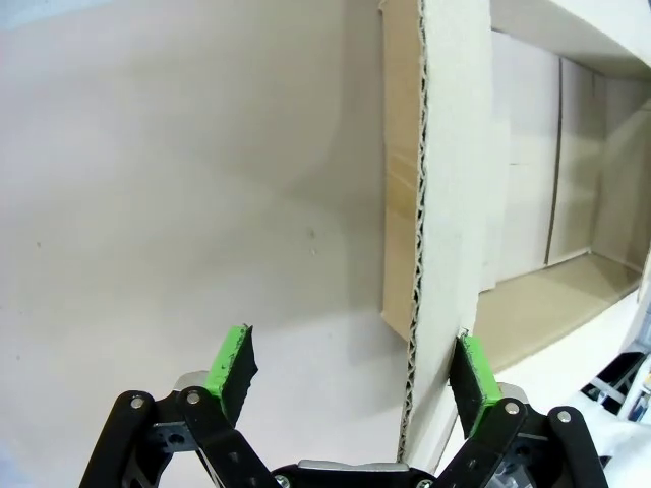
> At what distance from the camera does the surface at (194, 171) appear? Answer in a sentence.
The camera sees the surface at (194, 171) at a depth of 220 mm.
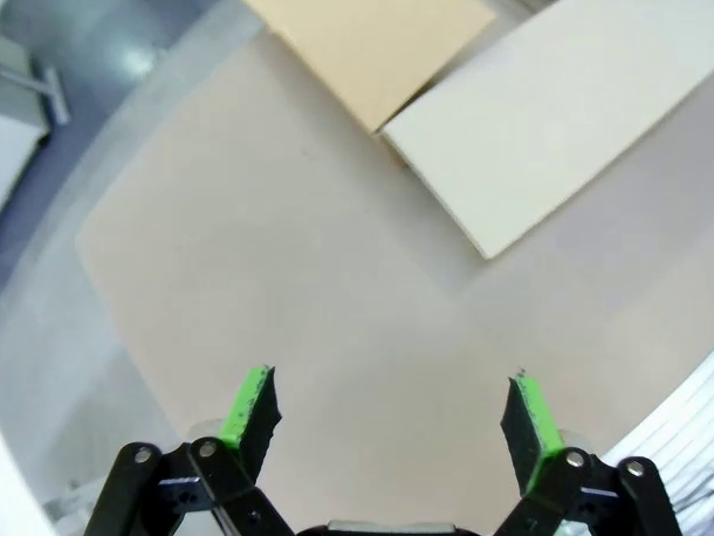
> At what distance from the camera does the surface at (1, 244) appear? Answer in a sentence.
The camera sees the surface at (1, 244) at a depth of 1648 mm.
